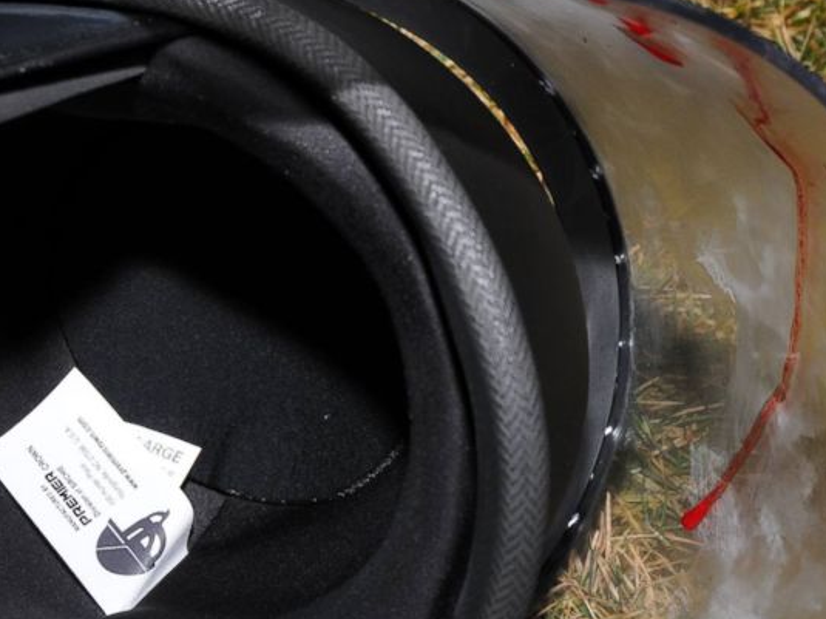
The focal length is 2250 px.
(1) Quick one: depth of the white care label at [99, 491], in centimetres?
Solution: ~70.2 cm.
